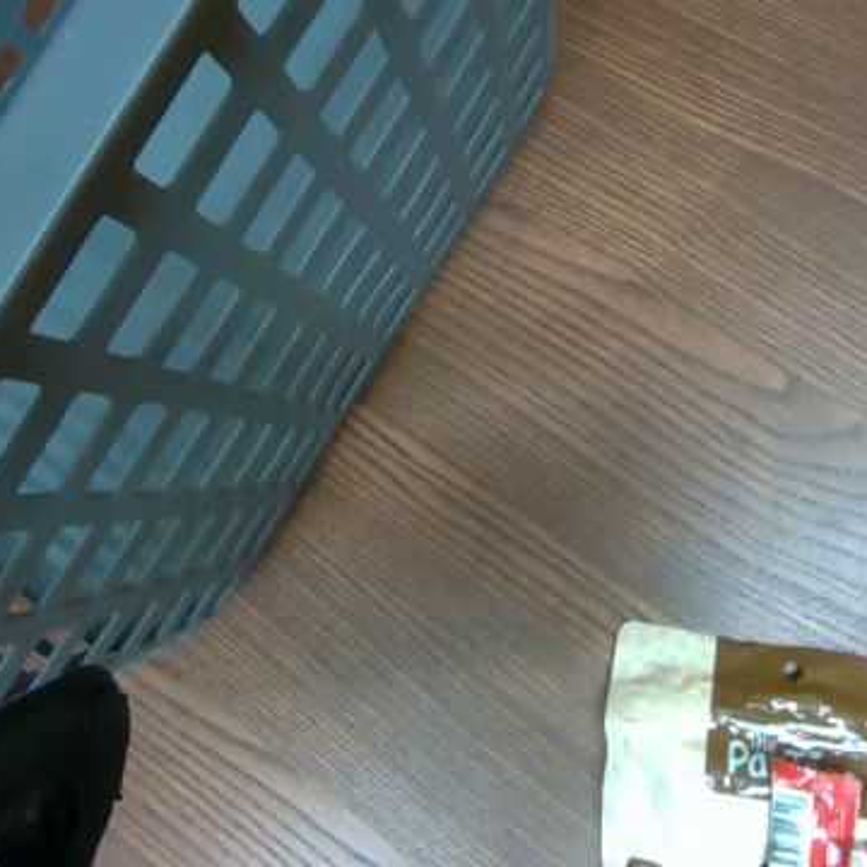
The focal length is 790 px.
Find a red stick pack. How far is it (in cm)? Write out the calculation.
Pixel: (812, 807)
Endpoints: (772, 812), (856, 815)
Size in pixels = sqrt((856 - 772)^2 + (815 - 812)^2) = 84 px
Real size ≈ 3.3 cm
Distance = focal length * real size / size in pixels = 790 * 3.3 / 84 = 31.0 cm
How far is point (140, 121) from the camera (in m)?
0.130
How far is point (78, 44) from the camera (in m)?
0.123
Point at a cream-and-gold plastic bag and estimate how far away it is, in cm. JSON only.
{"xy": [723, 702], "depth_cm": 33.7}
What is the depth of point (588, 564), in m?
0.366
